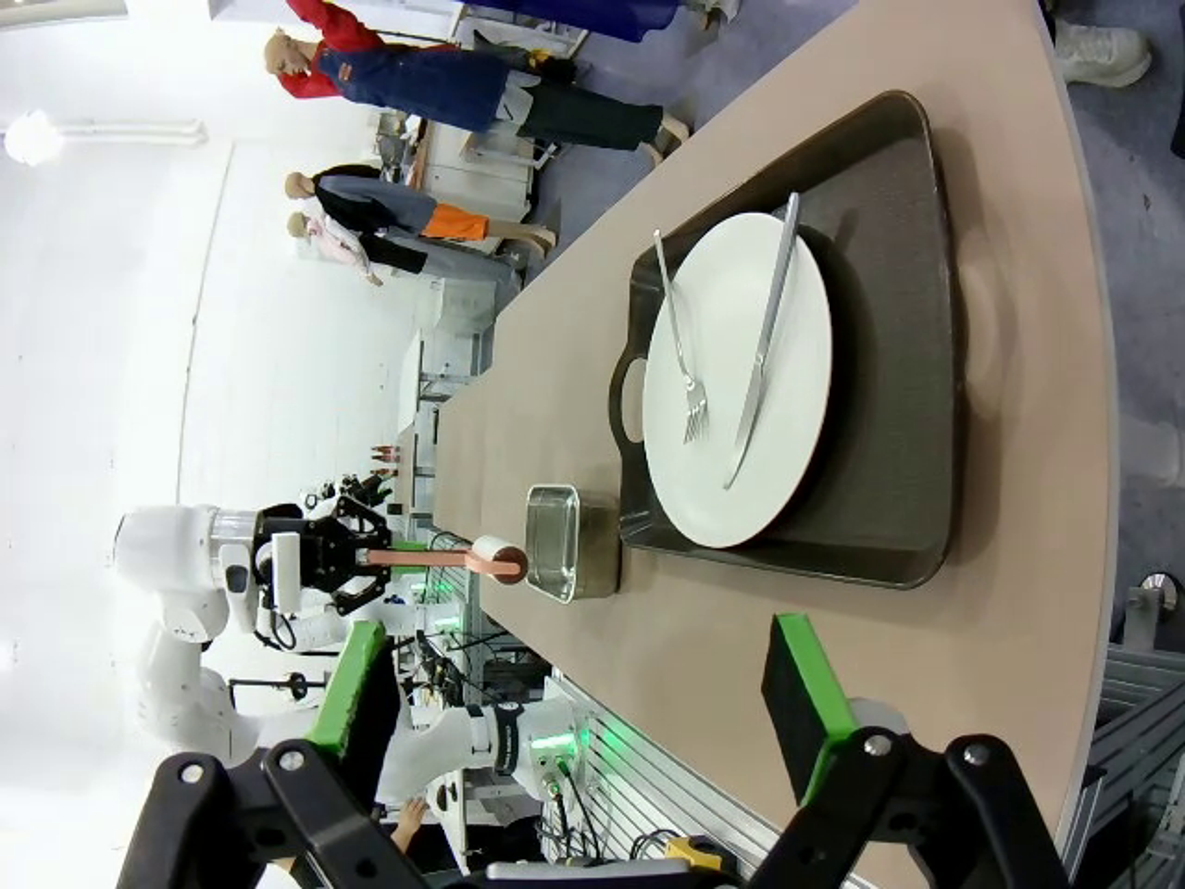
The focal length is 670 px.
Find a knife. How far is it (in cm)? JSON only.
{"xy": [750, 408], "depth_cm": 48.1}
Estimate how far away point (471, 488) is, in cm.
243.6
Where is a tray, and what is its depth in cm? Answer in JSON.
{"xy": [871, 513], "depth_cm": 38.3}
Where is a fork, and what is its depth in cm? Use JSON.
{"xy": [697, 397], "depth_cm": 55.7}
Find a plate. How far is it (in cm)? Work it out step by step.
Position in the image: (723, 282)
Opposite edges: (709, 544), (764, 215)
Apparent span = sqrt((764 - 709)**2 + (544 - 215)**2) = 334 px
Physical span ~ 25.4 cm
Depth = focal length * physical span / apparent span = 670 * 25.4 / 334 = 51.0 cm
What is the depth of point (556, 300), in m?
1.00
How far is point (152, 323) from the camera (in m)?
4.64
